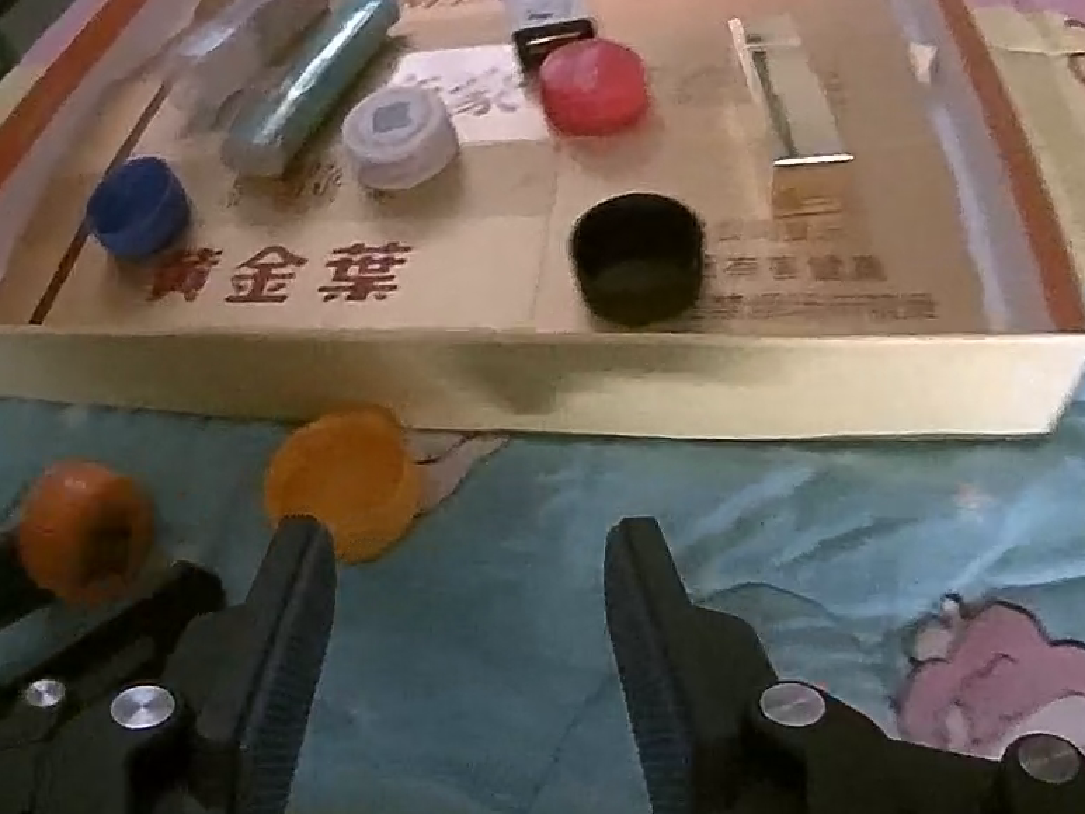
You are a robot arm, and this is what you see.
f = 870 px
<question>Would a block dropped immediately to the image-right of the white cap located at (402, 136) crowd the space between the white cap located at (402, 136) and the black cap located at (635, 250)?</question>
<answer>Yes.</answer>
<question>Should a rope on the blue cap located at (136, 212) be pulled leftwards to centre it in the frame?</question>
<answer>No.</answer>
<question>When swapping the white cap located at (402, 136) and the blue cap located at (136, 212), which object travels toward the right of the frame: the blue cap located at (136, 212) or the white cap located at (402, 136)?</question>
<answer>The blue cap.</answer>
